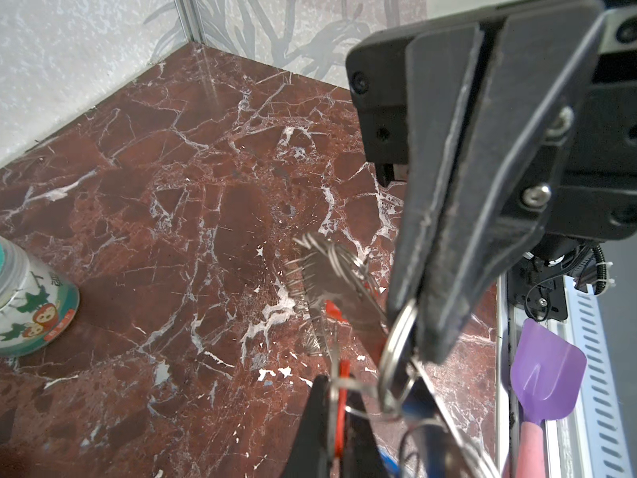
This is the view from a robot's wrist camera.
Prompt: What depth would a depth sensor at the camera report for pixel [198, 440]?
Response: 25.5 cm

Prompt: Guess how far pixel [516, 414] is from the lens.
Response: 26.9 cm

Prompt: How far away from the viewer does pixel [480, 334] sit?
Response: 31.0 cm

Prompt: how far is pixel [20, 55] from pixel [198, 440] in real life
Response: 57.4 cm

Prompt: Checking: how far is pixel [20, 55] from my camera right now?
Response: 43.2 cm

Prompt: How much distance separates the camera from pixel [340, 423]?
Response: 7.1 cm

